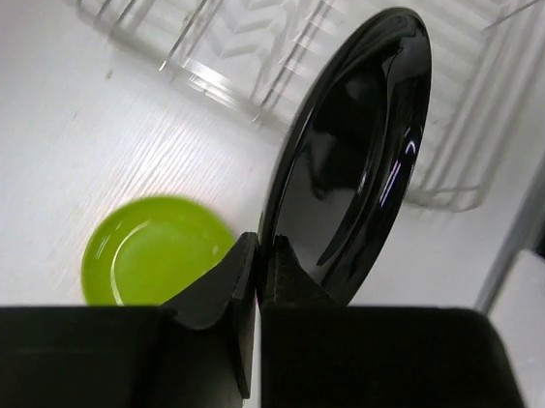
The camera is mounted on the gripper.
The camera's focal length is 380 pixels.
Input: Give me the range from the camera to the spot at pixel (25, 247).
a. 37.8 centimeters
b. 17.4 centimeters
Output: a.
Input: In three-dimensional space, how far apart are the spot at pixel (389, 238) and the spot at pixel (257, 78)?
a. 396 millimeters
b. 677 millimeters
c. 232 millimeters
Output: c.
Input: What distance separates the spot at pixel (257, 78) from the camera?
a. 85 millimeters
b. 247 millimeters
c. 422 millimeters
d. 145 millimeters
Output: c.
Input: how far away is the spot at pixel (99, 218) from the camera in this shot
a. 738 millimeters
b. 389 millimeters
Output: b.
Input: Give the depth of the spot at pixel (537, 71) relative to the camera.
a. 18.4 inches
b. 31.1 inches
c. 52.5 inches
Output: a.
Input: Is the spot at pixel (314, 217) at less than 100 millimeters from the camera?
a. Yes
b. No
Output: b.
